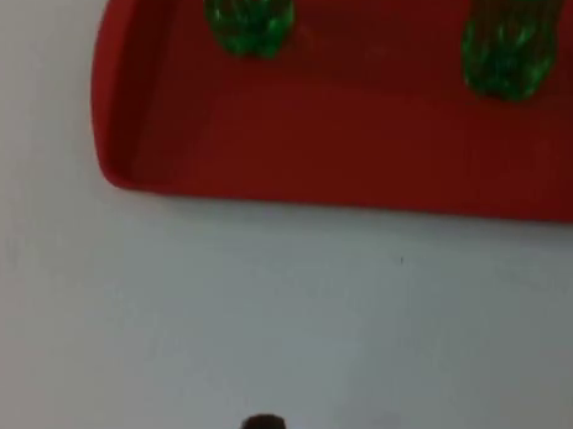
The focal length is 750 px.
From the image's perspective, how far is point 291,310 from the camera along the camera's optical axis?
467 millimetres

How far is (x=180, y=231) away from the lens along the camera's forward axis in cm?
50.8

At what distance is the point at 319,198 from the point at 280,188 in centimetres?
2.9

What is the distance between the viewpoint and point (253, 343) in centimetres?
46.1

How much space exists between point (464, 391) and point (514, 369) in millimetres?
31

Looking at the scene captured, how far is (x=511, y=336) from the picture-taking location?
0.434 metres

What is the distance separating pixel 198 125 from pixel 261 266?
119 mm

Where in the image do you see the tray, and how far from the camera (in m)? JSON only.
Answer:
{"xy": [371, 127], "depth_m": 0.513}

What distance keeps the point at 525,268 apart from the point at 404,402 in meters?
0.111

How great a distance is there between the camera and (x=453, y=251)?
18.34 inches

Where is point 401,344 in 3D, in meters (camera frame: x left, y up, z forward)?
(-0.069, -0.078, 0.444)

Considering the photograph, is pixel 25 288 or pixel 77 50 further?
pixel 77 50

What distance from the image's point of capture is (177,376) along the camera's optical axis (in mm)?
460

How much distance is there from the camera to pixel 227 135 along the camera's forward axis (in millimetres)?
531

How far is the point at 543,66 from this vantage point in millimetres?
480

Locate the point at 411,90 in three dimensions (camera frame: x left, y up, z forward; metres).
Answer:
(-0.086, 0.085, 0.521)

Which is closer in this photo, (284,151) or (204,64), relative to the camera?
(284,151)

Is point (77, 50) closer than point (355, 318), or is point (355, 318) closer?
point (355, 318)
